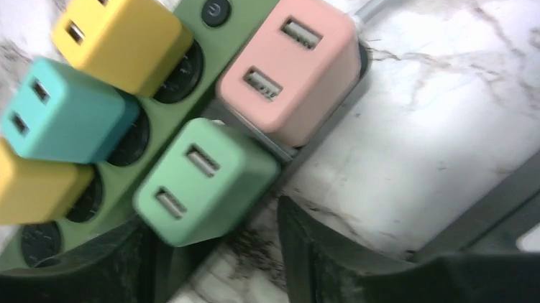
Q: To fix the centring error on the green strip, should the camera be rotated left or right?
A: Left.
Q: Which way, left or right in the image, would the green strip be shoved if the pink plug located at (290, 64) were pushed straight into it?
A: Left.
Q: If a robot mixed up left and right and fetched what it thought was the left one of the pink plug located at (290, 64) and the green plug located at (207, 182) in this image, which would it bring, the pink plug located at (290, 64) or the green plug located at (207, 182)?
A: The pink plug.
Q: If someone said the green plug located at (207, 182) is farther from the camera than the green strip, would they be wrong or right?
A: Wrong.
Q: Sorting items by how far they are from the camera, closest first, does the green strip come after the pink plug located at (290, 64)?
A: Yes.
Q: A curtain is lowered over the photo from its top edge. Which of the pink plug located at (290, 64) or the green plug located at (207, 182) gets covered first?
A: The pink plug.
